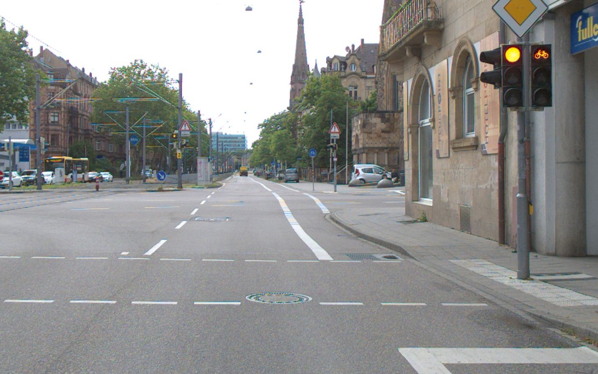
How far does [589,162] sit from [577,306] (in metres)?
5.08

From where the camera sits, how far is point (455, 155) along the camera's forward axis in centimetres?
1705

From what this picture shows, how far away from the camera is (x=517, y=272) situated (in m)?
10.8

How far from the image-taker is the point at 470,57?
16.4 meters

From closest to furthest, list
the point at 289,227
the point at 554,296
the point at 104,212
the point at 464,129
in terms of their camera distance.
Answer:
the point at 554,296 → the point at 464,129 → the point at 289,227 → the point at 104,212

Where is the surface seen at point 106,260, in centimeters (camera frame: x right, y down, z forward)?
(-307, 112, 1161)

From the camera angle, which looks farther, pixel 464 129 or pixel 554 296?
pixel 464 129

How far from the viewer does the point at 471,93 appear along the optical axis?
1662 cm

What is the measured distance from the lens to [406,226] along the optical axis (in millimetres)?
18546

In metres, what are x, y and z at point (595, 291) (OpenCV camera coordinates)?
(3.57, 1.19, 9.07)

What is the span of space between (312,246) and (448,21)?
255 inches

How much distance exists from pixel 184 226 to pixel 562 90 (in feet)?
34.1

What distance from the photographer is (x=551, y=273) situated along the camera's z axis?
10582 mm

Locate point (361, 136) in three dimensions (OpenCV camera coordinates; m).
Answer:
(6.20, -4.75, 72.56)

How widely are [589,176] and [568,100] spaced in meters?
1.28

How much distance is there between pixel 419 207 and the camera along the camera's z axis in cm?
2047

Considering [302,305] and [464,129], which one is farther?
[464,129]

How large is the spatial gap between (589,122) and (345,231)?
817 cm

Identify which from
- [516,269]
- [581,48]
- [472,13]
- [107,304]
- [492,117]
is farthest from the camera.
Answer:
[472,13]

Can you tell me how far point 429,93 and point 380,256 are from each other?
323 inches

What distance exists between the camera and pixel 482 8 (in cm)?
1493

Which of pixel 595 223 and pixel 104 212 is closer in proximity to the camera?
pixel 595 223

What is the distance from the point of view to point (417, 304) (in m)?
8.28
